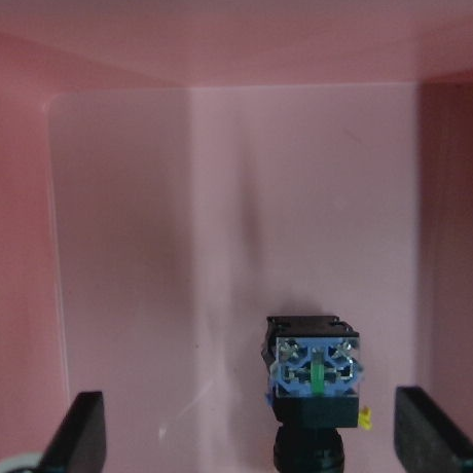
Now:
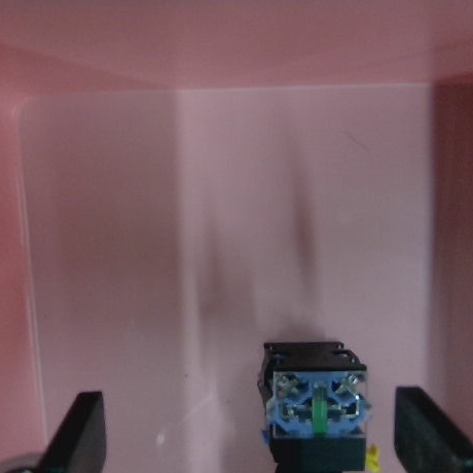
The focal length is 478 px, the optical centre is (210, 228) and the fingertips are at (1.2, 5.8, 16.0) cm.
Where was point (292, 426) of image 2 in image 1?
[293, 387]
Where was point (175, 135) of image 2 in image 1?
[188, 129]
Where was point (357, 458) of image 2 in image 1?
[350, 415]
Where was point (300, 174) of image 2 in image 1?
[301, 165]
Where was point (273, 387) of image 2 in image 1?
[275, 352]
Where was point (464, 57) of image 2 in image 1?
[446, 59]
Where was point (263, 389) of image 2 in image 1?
[267, 356]
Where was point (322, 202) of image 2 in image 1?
[320, 190]
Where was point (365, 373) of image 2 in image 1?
[358, 340]
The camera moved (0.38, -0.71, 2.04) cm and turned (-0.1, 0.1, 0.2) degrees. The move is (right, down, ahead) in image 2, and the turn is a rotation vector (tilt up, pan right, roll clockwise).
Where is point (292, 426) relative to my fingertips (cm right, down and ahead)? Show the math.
Same point in image 1: (293, 387)
Lens distortion: small
Without the rotation = (293, 387) rotated by (0.1, -0.1, -0.2) degrees = (293, 386)
Parallax in y = 386 - 426 = -40 px
Pixels from centre = 386 - 228 = 158 px
Depth = (focal length × move down - pixels from centre × move ahead) / parallax = (478 × (-0.71) - 158 × 2.04) / (-40) = (-339.38 - 322.32) / (-40) = -661.7 / (-40) = 16.5 cm
Right of the camera = (x - centre x) × depth / focal length = (292 - 210) × 16.5 / 478 = 2.8 cm
Down from the camera = (y - centre y) × depth / focal length = (426 - 228) × 16.5 / 478 = 6.8 cm
Offset = (right, down, depth) - fingertips = (2.8, 6.8, 16.5) - (1.2, 5.8, 16.0) = (1.6, 1.0, 0.5) cm
Between the fingers? maybe
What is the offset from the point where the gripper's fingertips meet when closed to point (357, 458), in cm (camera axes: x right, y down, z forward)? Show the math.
Same point in image 1: (350, 415)
Lens distortion: small
Without the rotation = (350, 415) rotated by (0.1, -0.1, -0.2) degrees = (350, 413)
Parallax in y = 413 - 458 = -45 px
Pixels from centre = 413 - 228 = 185 px
Depth = (focal length × move down - pixels from centre × move ahead) / parallax = (478 × (-0.71) - 185 × 2.04) / (-45) = (-339.38 - 377.4) / (-45) = -716.78 / (-45) = 15.9 cm
Right of the camera = (x - centre x) × depth / focal length = (357 - 210) × 15.9 / 478 = 4.9 cm
Down from the camera = (y - centre y) × depth / focal length = (458 - 228) × 15.9 / 478 = 7.7 cm
Offset = (right, down, depth) - fingertips = (4.9, 7.7, 15.9) - (1.2, 5.8, 16.0) = (3.7, 1.9, -0.1) cm
Between the fingers? no
